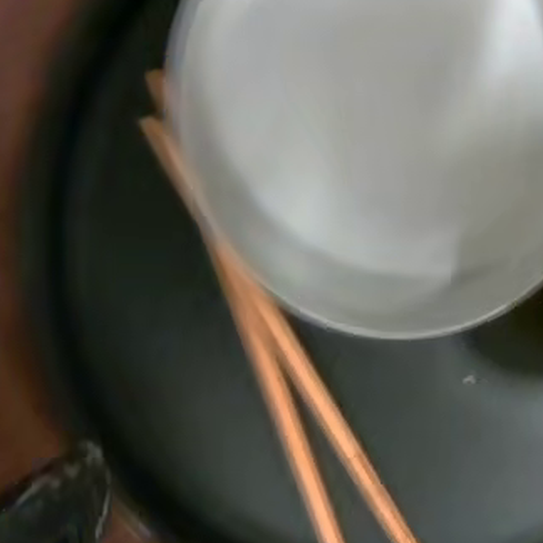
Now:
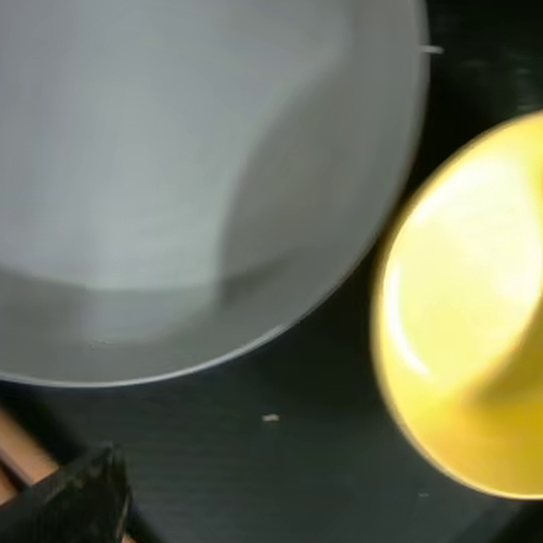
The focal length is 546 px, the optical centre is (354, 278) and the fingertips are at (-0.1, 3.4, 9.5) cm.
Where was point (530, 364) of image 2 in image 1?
out of view
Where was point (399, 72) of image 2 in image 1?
out of view
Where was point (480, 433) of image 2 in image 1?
out of view
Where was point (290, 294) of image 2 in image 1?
[504, 288]
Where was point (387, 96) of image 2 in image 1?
out of view
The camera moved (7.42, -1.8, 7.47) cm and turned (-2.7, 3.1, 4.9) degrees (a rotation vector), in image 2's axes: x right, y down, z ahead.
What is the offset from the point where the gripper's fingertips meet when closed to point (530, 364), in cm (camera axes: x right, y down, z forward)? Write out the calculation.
In image 1: out of view, so can't triangulate
Estimated depth ≈ 20.8 cm
Right of the camera = (x − centre x) × depth ÷ focal length = (530 − 354) × 20.8 ÷ 546 = 6.7 cm
Down from the camera = (y − centre y) × depth ÷ focal length = (364 − 278) × 20.8 ÷ 546 = 3.3 cm
From the fingertips = (right, down, depth) − fingertips = (6.7, 3.3, 20.8) − (-0.1, 3.4, 9.5) = (6.8, -0.1, 11.3) cm
Between the fingers? no
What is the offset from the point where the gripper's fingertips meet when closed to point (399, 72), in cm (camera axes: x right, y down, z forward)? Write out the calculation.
In image 1: out of view, so can't triangulate
Estimated depth ≈ 17.1 cm
Right of the camera = (x − centre x) × depth ÷ focal length = (399 − 354) × 17.1 ÷ 546 = 1.4 cm
Down from the camera = (y − centre y) × depth ÷ focal length = (72 − 278) × 17.1 ÷ 546 = -6.5 cm
From the fingertips = (right, down, depth) − fingertips = (1.4, -6.5, 17.1) − (-0.1, 3.4, 9.5) = (1.5, -9.9, 7.6) cm
Between the fingers? no
